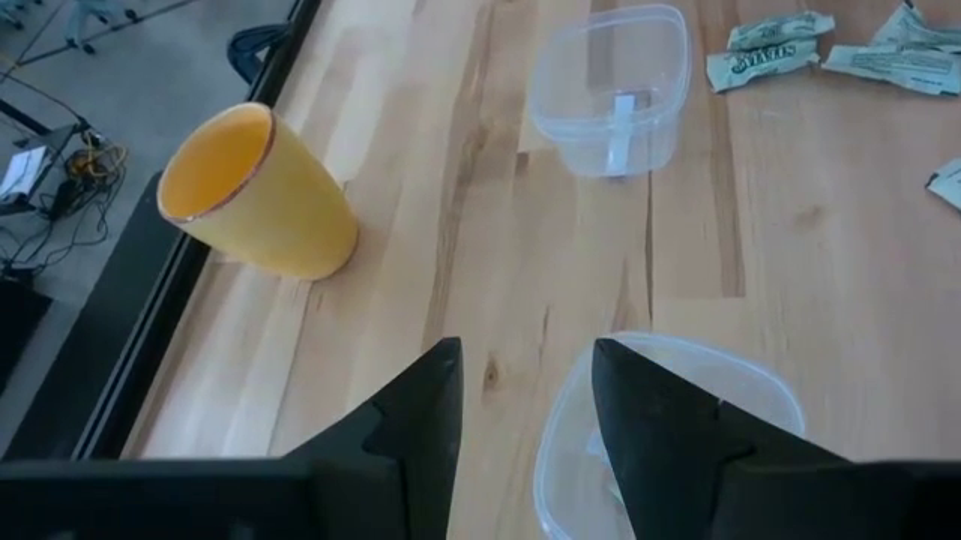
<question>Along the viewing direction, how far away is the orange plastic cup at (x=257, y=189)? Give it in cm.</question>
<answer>Roughly 26.2 centimeters</answer>
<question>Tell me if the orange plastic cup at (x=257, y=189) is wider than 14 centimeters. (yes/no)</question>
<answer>No</answer>
